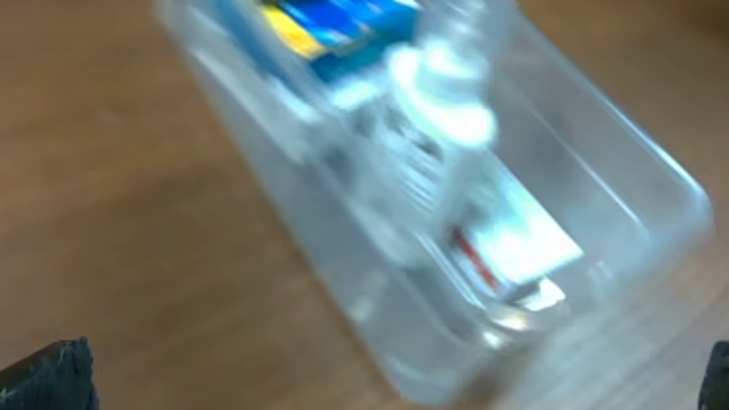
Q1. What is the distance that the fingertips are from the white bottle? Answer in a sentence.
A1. The straight-line distance between the gripper tips and the white bottle is 16.9 centimetres.

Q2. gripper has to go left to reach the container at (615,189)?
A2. Nope

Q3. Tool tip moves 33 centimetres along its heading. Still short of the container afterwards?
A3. Nope

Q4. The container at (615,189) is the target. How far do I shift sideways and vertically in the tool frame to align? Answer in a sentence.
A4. To center the container at (615,189) on the tool axis, the gripper moves 10.1 centimetres to the right and 7.7 centimetres down.

